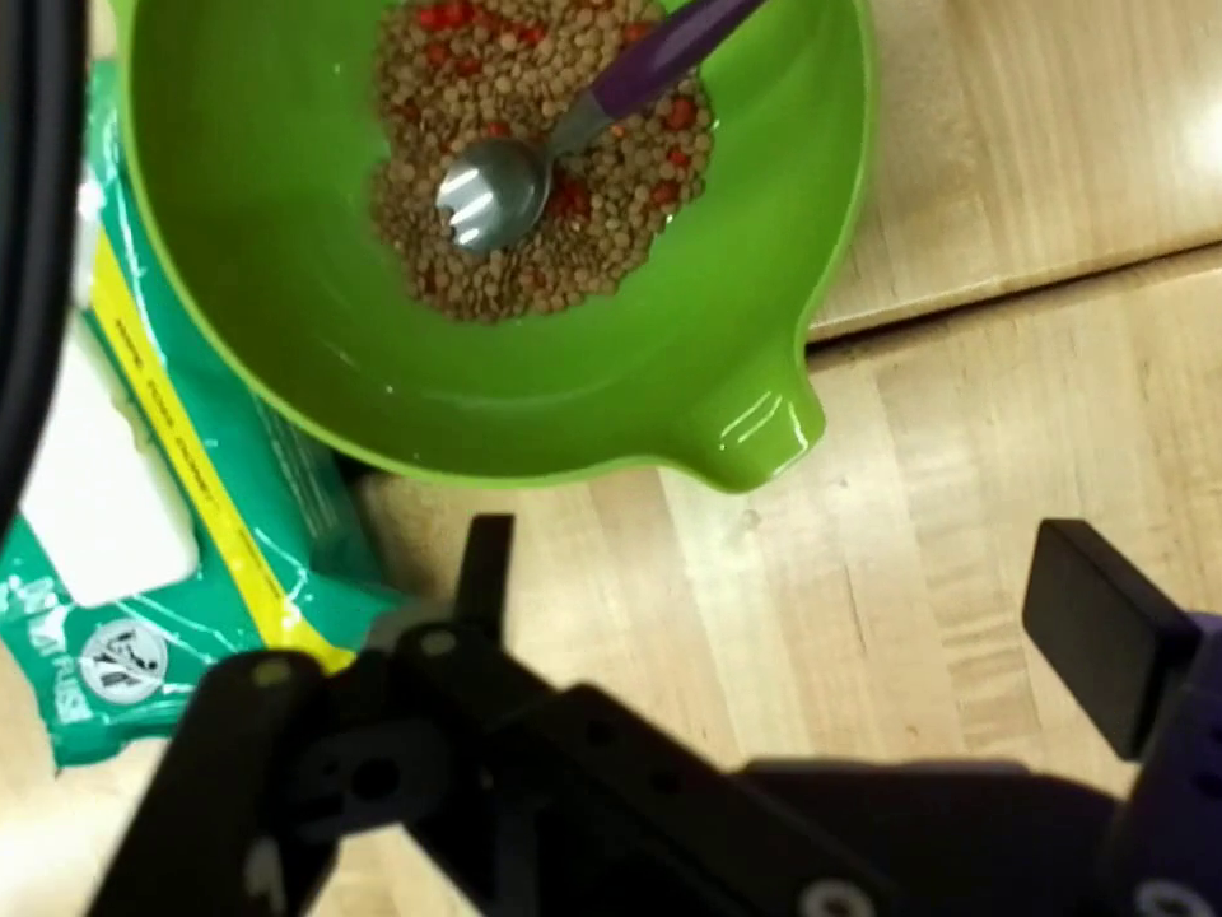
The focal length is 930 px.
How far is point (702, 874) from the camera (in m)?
0.072
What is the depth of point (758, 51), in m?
0.269
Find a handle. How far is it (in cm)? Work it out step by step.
Position in the image: (754, 424)
Opposite edges: (696, 476), (807, 381)
Apparent span = √((807 − 696)² + (476 − 381)²) = 146 px
Actual span ≈ 3.7 cm
Depth = focal length × actual span ÷ apparent span = 930 × 3.7 ÷ 146 = 23.6 cm
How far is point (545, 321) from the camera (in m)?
0.305
